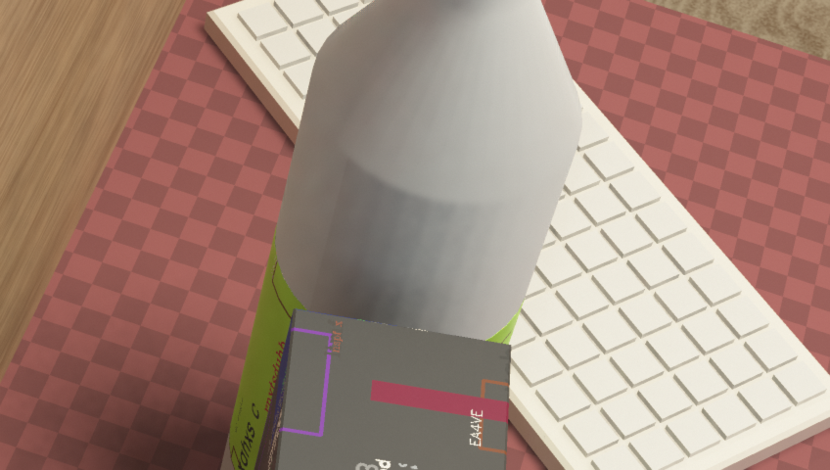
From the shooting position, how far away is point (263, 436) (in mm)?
860

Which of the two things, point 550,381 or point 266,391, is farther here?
point 550,381

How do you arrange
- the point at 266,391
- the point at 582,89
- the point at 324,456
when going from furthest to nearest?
the point at 582,89 → the point at 266,391 → the point at 324,456

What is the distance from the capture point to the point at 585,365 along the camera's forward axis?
1.06 metres

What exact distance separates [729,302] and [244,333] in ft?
0.67

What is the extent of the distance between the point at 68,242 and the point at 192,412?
0.10 meters

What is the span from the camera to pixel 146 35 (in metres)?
1.10

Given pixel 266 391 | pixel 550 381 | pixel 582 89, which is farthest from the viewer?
pixel 582 89

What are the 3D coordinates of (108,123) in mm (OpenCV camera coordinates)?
(-125, -45, 1072)

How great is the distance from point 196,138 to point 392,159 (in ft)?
1.07

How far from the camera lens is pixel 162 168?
1107mm

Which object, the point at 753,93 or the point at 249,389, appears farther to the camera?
the point at 753,93

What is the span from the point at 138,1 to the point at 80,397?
0.16 m

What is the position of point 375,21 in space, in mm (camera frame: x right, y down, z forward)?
(-12, -66, 812)

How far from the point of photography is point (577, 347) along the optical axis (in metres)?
1.06

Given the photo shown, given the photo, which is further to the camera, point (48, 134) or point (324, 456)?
point (48, 134)

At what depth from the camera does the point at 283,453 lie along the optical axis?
2.561ft

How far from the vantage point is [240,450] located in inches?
37.56

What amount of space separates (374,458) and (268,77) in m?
0.38

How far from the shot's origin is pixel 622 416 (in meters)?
1.04

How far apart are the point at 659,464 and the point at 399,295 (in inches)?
8.90

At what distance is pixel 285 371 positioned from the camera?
80.7 centimetres

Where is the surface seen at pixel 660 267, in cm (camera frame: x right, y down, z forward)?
(10.3, 1.4, 110.1)
